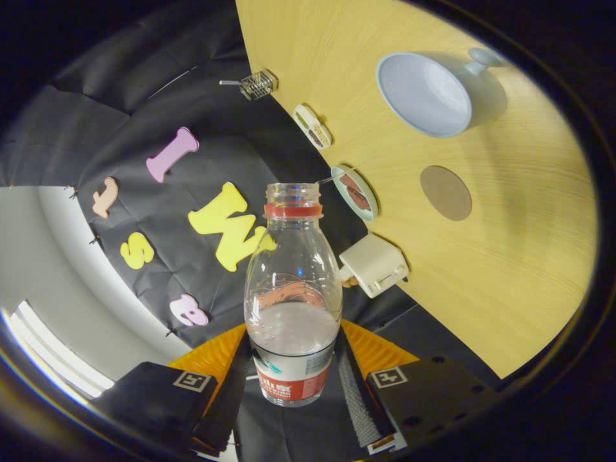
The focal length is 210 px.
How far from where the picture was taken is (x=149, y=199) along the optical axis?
0.76 m

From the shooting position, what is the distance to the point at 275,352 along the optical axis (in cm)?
9.7

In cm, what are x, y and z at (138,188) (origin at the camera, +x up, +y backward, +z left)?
(24.7, -74.0, 79.6)

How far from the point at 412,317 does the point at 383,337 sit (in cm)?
18.1

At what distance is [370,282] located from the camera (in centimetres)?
55.6

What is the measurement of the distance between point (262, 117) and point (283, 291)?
0.87 meters

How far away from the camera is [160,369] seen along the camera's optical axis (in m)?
0.06

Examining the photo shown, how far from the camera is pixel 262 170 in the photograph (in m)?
0.79

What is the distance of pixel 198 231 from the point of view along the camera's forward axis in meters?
0.84

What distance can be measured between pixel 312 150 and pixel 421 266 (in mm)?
610

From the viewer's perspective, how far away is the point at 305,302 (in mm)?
99

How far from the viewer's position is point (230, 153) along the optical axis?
77.0 cm

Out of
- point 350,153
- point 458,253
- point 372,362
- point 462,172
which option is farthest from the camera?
point 350,153

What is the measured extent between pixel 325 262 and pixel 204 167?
870 mm

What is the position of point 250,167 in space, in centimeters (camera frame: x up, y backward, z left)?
(29.7, -78.9, 22.6)

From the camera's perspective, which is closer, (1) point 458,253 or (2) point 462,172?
(2) point 462,172

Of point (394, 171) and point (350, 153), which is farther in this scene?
point (350, 153)

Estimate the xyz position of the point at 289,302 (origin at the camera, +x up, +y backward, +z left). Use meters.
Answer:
(-0.040, -0.098, 0.009)

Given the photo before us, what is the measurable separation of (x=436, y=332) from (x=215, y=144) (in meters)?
1.38

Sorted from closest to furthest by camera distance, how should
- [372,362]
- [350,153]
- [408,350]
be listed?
[372,362], [350,153], [408,350]

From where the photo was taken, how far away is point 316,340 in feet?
0.33

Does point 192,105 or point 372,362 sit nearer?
point 372,362
